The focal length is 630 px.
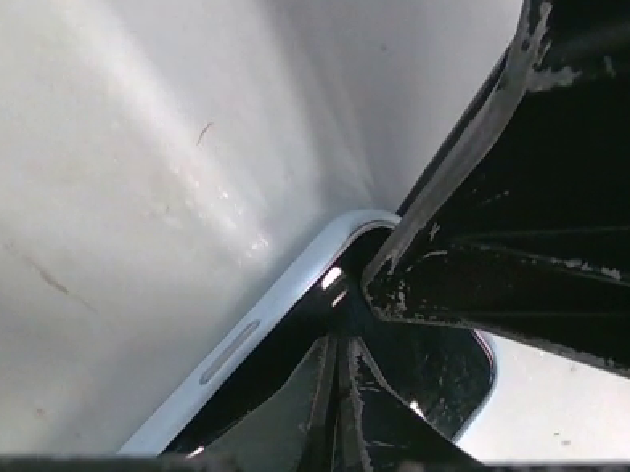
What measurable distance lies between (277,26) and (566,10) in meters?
0.080

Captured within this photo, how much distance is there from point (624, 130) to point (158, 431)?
11.4cm

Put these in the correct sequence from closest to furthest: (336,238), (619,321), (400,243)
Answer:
(619,321) → (400,243) → (336,238)

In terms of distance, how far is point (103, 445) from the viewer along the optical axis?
0.463ft

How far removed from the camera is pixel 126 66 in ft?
0.433

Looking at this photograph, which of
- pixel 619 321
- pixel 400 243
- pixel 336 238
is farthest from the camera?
pixel 336 238

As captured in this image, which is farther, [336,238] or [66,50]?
[336,238]

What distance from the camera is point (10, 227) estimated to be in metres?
0.126

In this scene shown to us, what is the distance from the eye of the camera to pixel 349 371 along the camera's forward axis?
0.116 meters

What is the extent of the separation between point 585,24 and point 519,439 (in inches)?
6.52

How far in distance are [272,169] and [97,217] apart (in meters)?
0.041

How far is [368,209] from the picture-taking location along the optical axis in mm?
165

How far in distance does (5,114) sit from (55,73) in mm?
12

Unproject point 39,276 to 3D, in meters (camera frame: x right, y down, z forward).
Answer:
(-0.056, 0.008, 0.130)

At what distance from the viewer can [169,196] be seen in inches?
5.51

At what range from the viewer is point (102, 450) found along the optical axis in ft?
0.463

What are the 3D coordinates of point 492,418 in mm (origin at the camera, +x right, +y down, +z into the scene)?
(58, 60, 201)

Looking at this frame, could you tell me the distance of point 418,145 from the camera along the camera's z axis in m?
0.170

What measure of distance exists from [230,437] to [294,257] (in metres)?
0.075

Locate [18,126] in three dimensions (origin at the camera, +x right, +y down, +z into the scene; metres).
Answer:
(-0.057, -0.021, 0.124)

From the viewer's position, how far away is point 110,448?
0.142 metres

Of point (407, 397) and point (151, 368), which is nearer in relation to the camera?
point (151, 368)

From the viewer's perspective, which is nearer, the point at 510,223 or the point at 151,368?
the point at 510,223
